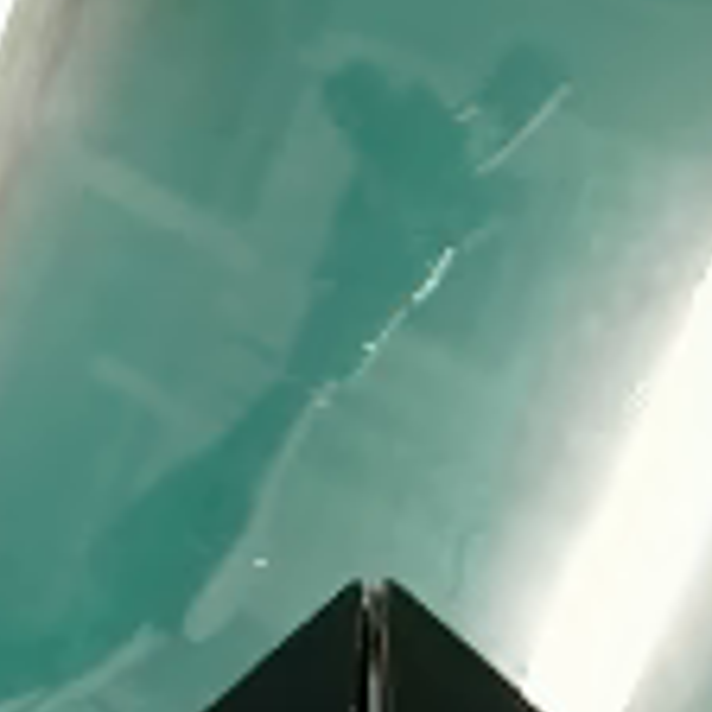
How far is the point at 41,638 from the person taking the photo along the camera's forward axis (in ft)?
2.019

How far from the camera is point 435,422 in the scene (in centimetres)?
53.2

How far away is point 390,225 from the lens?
0.549 metres

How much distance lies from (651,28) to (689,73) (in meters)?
0.022

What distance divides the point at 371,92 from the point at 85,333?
0.529 ft

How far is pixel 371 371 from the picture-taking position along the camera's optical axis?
547 mm

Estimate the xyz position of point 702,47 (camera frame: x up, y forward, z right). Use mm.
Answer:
(103, 498, 116)

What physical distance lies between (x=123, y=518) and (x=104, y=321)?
0.084m

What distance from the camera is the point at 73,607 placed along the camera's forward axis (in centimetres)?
60.8

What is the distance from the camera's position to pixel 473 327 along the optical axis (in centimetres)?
52.8

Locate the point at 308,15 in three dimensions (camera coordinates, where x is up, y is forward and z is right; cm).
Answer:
(13.4, 57.7, -1.9)

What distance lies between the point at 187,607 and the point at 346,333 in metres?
0.129

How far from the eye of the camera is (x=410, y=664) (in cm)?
14.0

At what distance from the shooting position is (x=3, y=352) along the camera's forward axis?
0.638 m

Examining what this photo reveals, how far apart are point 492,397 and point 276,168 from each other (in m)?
0.132

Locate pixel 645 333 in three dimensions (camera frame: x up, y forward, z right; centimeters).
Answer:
(0.7, 49.7, 9.7)

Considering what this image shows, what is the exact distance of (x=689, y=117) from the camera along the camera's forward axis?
19.61 inches

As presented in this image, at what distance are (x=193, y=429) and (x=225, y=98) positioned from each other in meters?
0.135
